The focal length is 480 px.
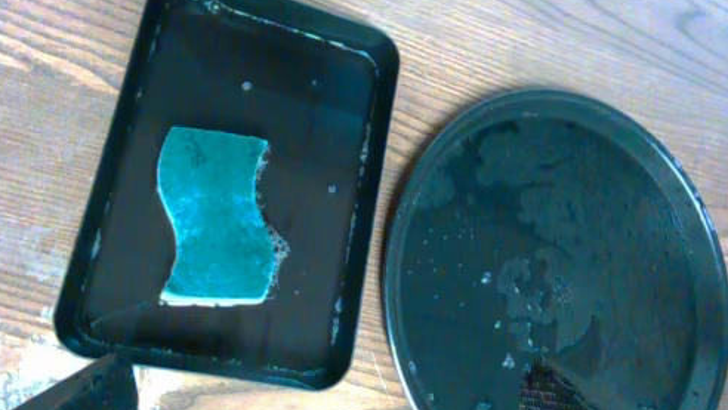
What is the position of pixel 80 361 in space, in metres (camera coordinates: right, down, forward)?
(-0.184, 0.102, 0.298)

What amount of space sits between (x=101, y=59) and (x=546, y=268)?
397 mm

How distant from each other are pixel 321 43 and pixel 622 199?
0.319m

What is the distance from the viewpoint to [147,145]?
329mm

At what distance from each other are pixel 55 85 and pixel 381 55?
240 millimetres

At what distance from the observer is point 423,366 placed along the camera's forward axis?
0.376 metres

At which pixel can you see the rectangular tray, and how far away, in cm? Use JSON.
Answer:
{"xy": [298, 336], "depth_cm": 34.6}

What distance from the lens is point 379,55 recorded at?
1.268 ft

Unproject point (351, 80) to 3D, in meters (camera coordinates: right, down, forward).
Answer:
(-0.011, -0.101, 0.391)

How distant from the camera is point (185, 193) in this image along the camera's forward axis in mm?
312

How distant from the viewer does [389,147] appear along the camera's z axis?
0.403 metres

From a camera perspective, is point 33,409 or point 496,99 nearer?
point 33,409

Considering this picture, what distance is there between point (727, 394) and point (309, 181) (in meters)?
0.460

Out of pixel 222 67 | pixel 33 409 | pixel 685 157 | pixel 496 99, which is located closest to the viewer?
pixel 33 409

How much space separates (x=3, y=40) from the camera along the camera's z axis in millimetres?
312

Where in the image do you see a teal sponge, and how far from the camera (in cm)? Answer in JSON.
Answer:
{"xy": [213, 216], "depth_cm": 31.6}

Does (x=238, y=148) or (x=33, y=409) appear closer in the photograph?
(x=33, y=409)

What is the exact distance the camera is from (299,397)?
0.344 metres

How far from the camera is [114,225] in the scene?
0.313 meters
